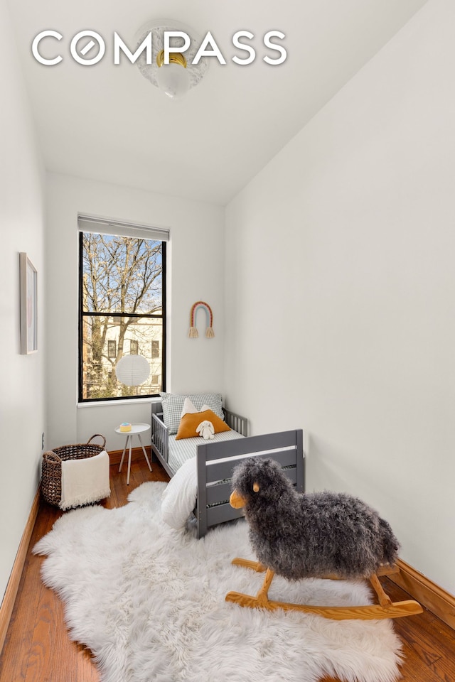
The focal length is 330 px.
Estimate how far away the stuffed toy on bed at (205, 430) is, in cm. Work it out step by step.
Edge pixels: (205, 420), (205, 439)
Physical size ≈ 17.0 cm
Apparent size = 439 - 420 = 19 px
Distance from the camera = focal length · physical size / apparent size = 330 · 17.0 / 19 = 295.3 cm
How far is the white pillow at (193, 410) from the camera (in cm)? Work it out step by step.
Edge pixels: (180, 417), (210, 408)
Physical size ≈ 28.8 cm
Apparent size = √((210 - 180)² + (417 - 408)²) = 31 px
Distance from the camera = focal length · physical size / apparent size = 330 · 28.8 / 31 = 306.6 cm
